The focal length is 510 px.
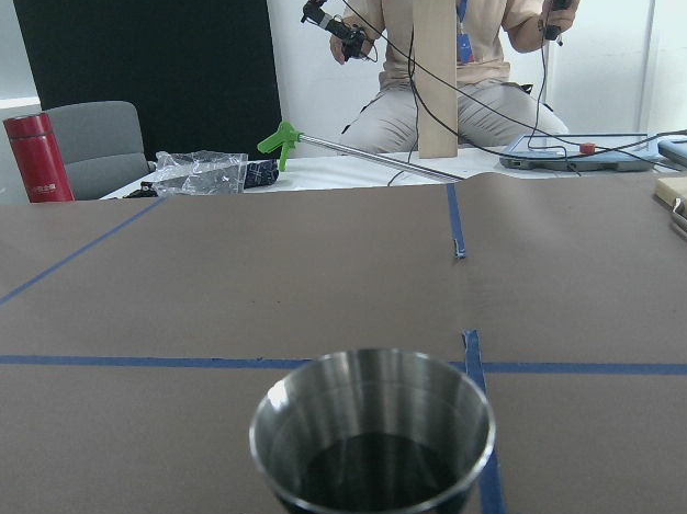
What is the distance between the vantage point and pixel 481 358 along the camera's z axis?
0.311m

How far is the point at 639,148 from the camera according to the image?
1.033 metres

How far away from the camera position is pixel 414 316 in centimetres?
36.5

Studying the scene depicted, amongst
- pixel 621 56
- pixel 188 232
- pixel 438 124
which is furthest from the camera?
pixel 621 56

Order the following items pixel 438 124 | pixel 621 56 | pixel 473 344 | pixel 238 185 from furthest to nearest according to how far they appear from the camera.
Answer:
pixel 621 56 > pixel 438 124 > pixel 238 185 > pixel 473 344

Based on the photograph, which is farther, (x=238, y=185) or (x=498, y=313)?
(x=238, y=185)

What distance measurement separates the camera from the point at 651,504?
0.680 feet

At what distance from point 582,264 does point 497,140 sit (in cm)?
112.4

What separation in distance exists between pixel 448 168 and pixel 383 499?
1.086 meters

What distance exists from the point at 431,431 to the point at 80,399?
267 mm

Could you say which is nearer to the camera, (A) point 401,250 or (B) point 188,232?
(A) point 401,250

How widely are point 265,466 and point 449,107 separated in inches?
47.03

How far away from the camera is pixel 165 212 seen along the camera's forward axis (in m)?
0.674

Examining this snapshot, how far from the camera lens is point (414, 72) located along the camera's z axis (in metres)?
1.198

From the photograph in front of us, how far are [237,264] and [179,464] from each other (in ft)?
0.823

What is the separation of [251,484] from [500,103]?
1418 mm

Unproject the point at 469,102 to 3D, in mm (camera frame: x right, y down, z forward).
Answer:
(379, -467, 1542)

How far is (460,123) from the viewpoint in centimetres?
158.5

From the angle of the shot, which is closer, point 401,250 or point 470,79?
point 401,250

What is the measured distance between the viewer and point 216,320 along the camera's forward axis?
1.275ft

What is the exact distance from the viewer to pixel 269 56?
2346mm

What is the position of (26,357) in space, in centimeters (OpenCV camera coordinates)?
(-22.7, 7.2, 36.4)

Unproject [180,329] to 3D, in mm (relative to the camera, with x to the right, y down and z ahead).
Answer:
(-122, 54, 381)
